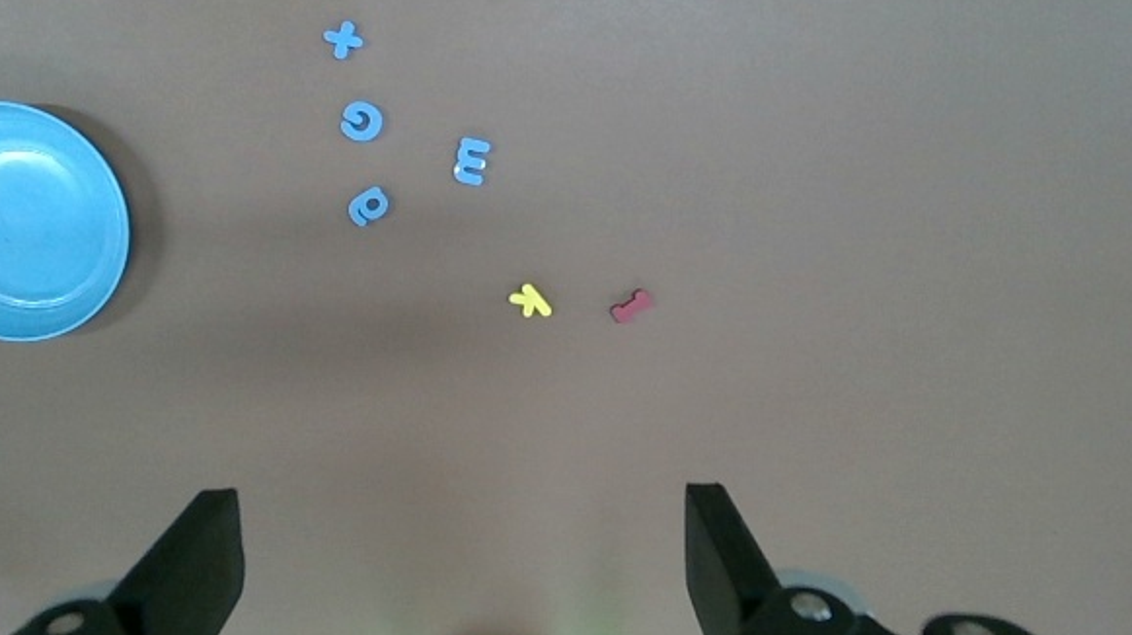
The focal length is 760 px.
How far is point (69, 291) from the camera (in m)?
0.630
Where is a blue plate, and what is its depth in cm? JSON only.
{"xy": [4, 203], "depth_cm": 62.0}
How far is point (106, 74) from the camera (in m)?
0.609
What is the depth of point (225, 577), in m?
0.140
